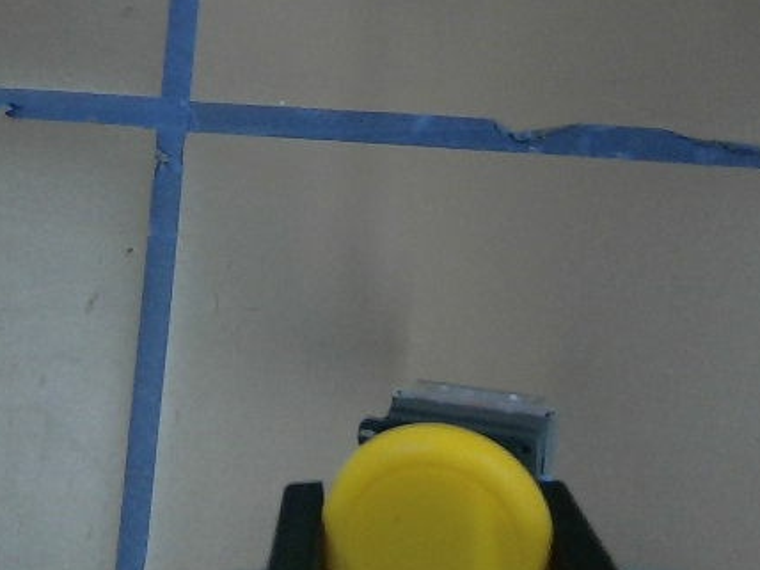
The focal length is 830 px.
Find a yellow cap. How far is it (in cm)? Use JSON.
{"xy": [437, 519], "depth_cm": 13.8}
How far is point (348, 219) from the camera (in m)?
0.261
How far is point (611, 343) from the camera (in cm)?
24.8
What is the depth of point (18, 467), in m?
0.277
